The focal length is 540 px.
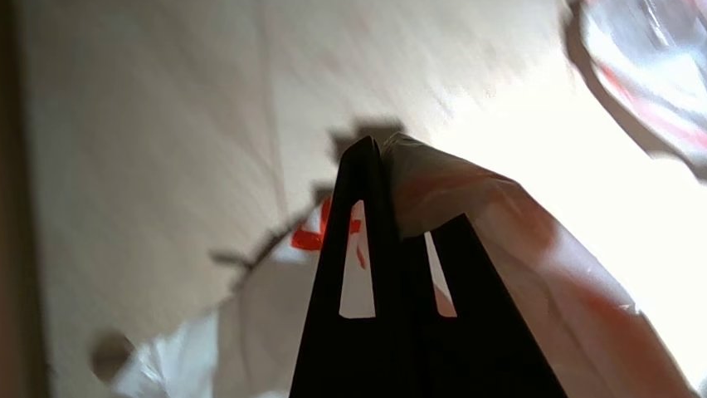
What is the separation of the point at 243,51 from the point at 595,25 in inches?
13.79

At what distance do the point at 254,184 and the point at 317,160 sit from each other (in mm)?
73

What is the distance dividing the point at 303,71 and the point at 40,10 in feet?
1.12

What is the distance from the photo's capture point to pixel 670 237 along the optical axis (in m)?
0.51

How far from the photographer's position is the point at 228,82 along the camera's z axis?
0.58 meters

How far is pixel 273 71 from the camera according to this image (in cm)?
57.2

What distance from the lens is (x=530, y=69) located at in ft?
1.74

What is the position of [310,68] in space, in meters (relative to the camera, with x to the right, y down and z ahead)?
(-0.047, -0.138, 0.565)

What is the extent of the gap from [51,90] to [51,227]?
0.16 meters

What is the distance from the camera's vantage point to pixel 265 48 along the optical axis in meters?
0.57

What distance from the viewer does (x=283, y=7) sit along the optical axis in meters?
0.57

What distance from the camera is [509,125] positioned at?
532 mm

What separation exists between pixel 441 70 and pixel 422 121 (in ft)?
0.18

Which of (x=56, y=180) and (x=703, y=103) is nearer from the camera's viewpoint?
(x=703, y=103)

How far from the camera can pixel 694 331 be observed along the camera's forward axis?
505 mm

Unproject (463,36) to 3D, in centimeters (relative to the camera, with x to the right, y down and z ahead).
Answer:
(10.9, -16.2, 54.0)

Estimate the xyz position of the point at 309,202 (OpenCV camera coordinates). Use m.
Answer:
(-0.047, 0.004, 0.567)

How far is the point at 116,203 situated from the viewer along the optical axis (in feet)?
1.98

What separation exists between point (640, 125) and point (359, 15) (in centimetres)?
29.4
